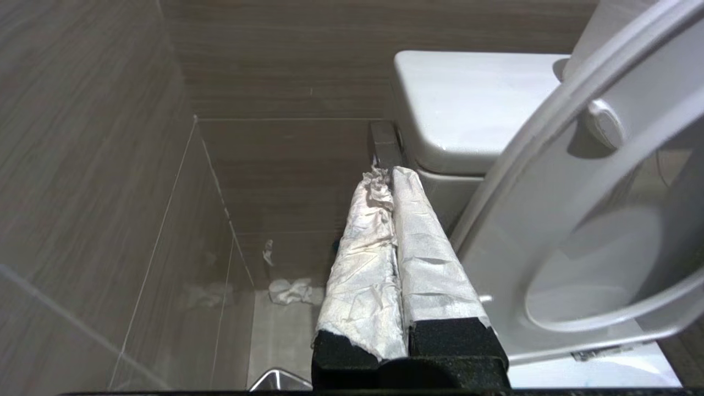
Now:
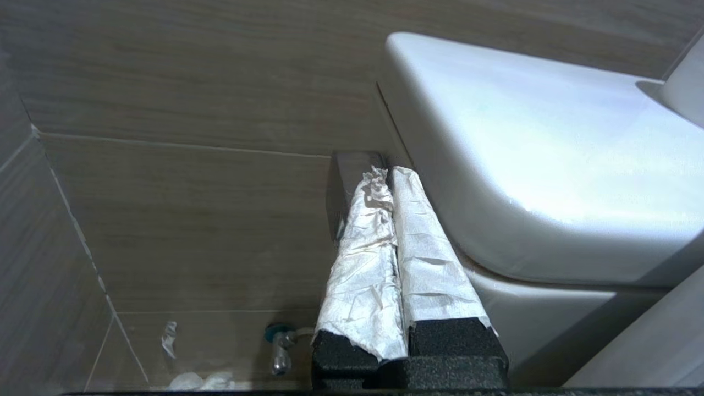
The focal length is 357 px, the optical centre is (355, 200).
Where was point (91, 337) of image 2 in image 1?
[226, 245]
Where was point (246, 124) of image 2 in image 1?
[314, 103]
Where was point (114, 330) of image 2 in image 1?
[234, 244]
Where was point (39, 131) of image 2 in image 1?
[197, 118]
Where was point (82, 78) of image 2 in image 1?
[220, 86]
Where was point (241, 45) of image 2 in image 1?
[309, 56]
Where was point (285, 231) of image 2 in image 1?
[343, 172]
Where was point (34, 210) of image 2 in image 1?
[199, 165]
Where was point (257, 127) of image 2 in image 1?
[321, 104]
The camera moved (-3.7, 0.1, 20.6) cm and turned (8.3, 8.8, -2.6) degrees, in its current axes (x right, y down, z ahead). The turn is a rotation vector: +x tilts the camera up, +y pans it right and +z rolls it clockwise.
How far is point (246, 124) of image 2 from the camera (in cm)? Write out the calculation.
Match in image 1: (314, 103)
Lens distortion: small
Without the rotation = (314, 103) rotated by (-8.3, -8.8, 2.6) degrees = (262, 152)
Disparity in y = 152 - 124 = 28 px
Pixels from centre = 152 - 200 = -48 px
Depth = (focal length * move down - pixels from centre * move ahead) / disparity = (357 * 0.1 - (-48) * 20.6) / 28 = (35.7 - (-988.8)) / 28 = 1024.5 / 28 = 36.6 cm
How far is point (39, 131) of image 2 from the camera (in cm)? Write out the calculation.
Match in image 1: (197, 118)
Lens distortion: too large to triangulate
Estimated depth: about 32.8 cm
